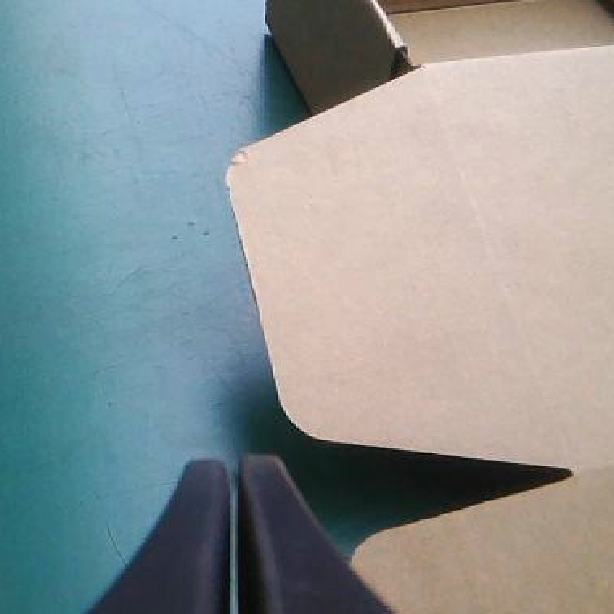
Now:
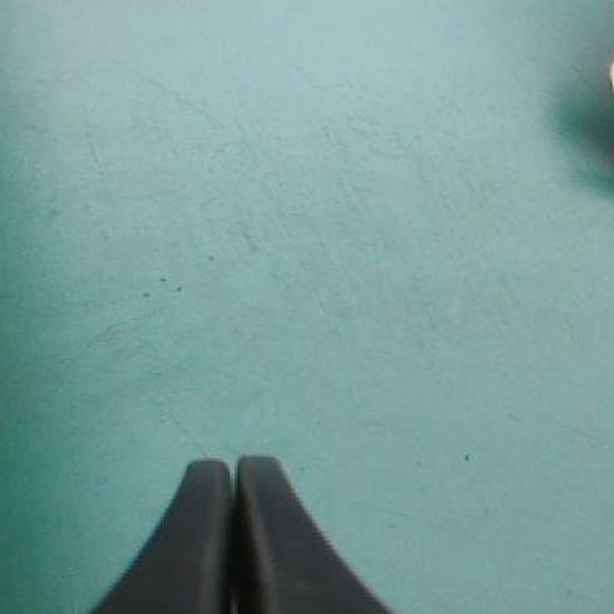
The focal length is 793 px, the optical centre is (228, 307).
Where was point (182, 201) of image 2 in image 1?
[210, 147]
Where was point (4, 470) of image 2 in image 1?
[41, 398]
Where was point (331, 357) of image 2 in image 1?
hidden
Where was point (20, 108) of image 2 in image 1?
[51, 51]
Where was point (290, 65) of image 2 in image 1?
hidden
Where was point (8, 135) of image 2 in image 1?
[41, 79]
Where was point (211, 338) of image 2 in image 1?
[237, 280]
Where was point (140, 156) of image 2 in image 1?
[169, 102]
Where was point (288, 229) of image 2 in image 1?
hidden
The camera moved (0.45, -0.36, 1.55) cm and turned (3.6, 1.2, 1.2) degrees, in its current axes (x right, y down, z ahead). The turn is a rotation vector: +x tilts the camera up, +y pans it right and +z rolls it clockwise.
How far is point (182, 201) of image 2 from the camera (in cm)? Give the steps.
Match in image 1: (210, 147)
Lens distortion: small
Corrected for the turn = (210, 147) rotated by (-3.6, -1.2, -1.2) degrees = (191, 199)
Parallax in x = 191 - 182 = 9 px, too small to triangulate
Depth by eye ≈ 45.4 cm
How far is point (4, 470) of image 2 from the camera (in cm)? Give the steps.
Match in image 1: (41, 398)
Lens distortion: small
Corrected for the turn = (41, 398) rotated by (-3.6, -1.2, -1.2) degrees = (24, 454)
Parallax in x = 24 - 4 = 20 px
Pixels from centre = 24 - 228 = -204 px
Depth = (focal length × move right - pixels from centre × move ahead) / parallax = (793 × 0.45 - (-204) × 1.55) / 20 = (356.85 - (-316.2)) / 20 = 673.05 / 20 = 33.7 cm
